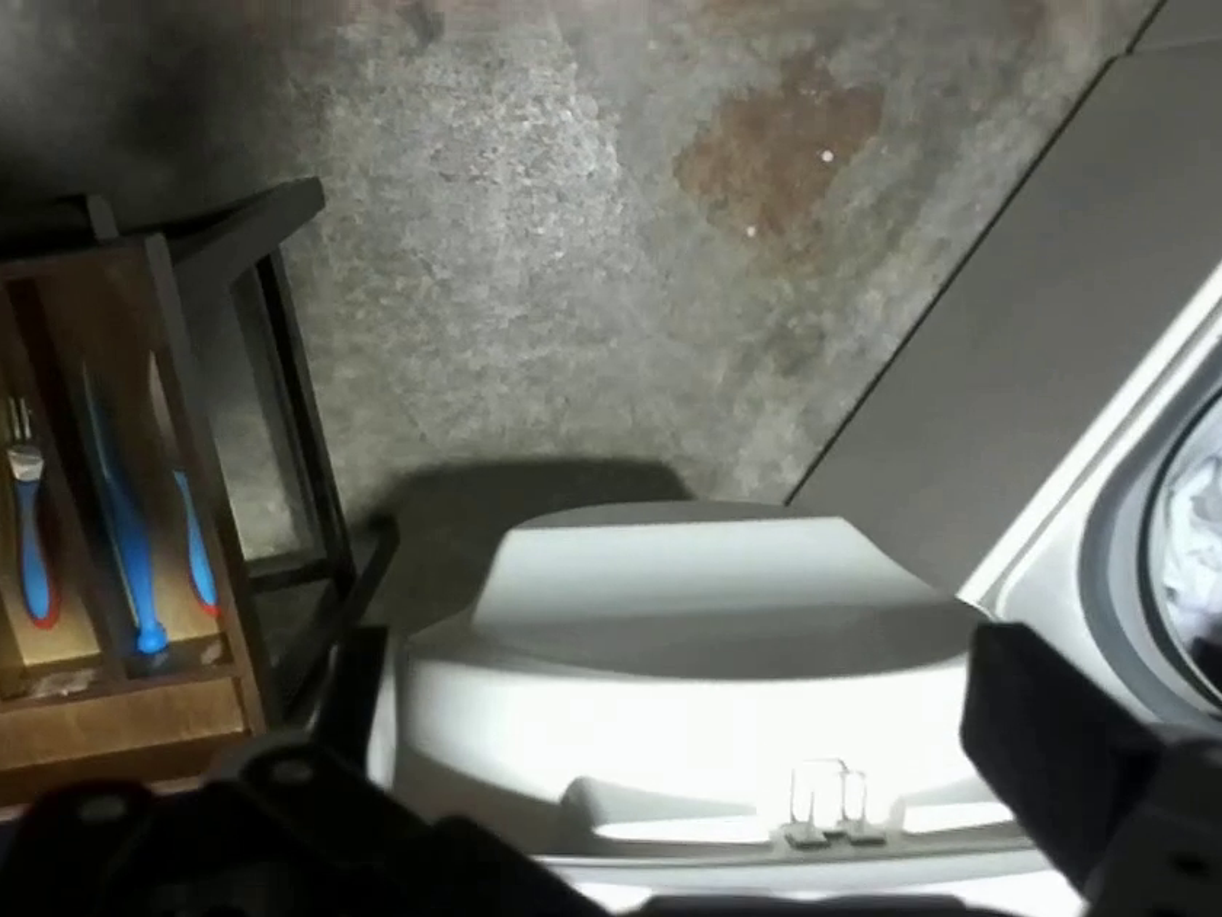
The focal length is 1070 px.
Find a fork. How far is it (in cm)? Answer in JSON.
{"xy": [21, 453], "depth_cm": 56.9}
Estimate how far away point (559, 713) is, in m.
0.553
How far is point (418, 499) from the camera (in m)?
1.324
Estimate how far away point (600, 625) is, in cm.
69.6
